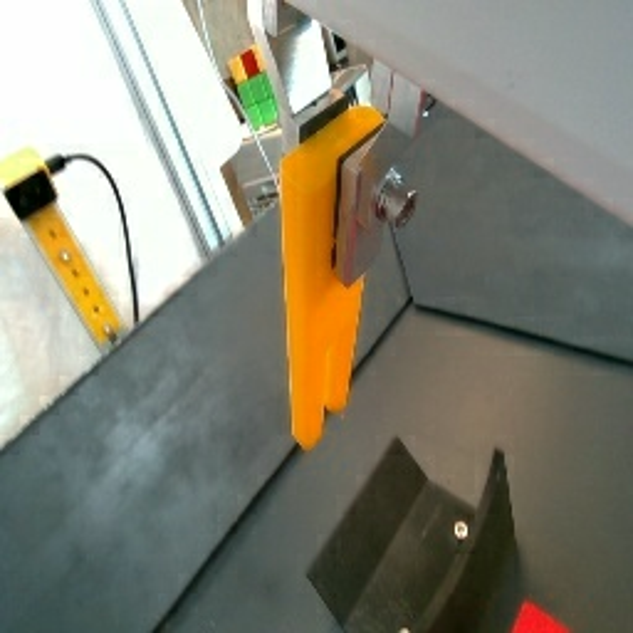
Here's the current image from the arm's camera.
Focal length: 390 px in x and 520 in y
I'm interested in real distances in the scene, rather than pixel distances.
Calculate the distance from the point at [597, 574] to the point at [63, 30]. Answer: approximately 703 millimeters
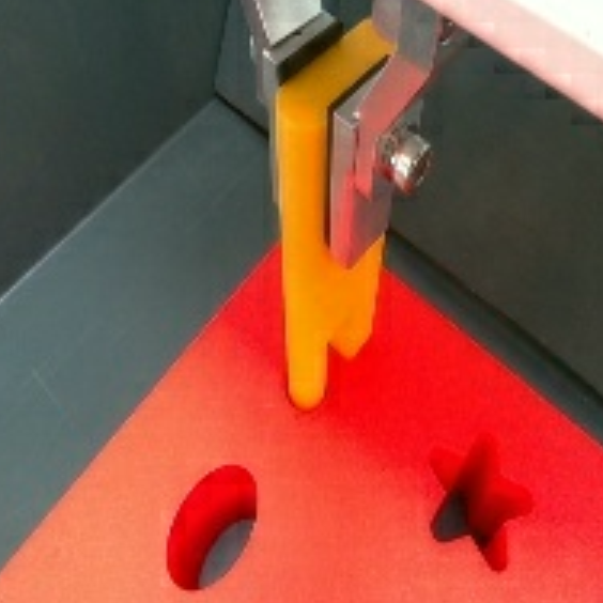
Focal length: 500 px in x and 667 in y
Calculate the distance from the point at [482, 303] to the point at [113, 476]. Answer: approximately 195 millimeters
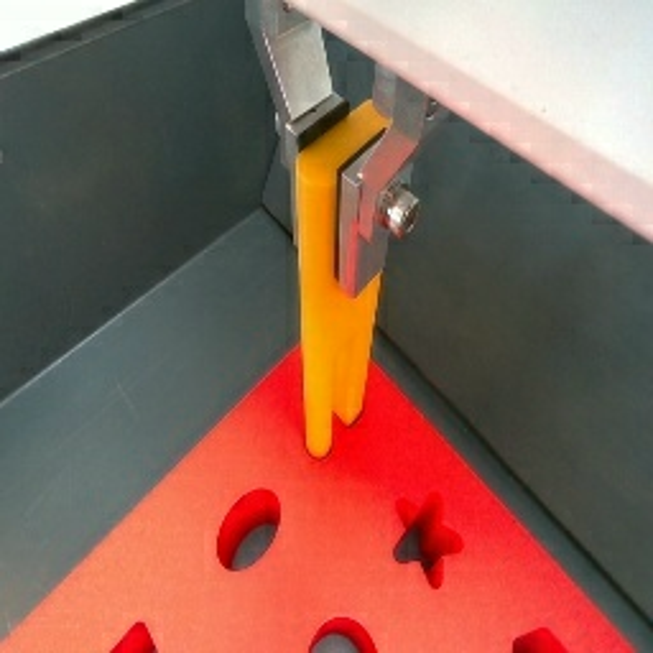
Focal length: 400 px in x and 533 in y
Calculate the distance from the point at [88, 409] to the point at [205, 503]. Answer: approximately 136 millimeters
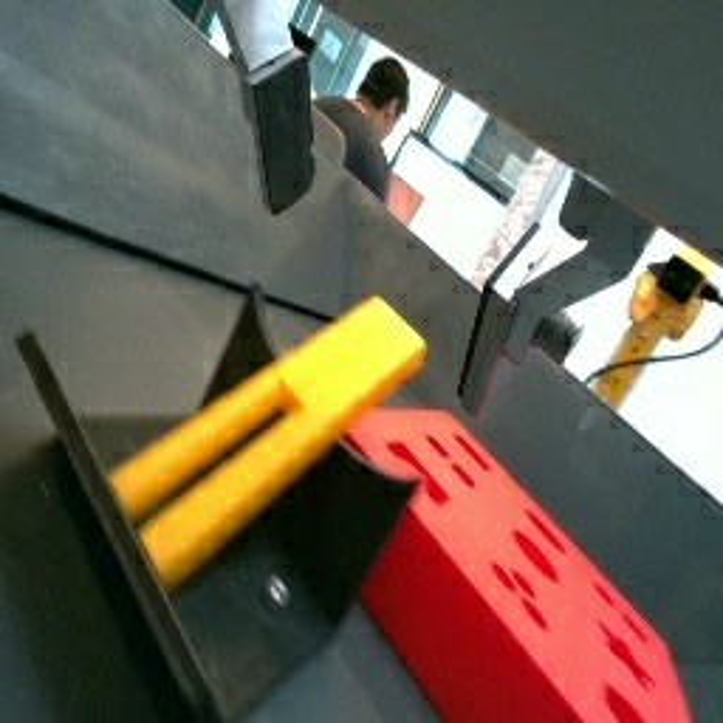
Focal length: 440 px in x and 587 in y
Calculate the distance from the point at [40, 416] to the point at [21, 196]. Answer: approximately 170 millimeters
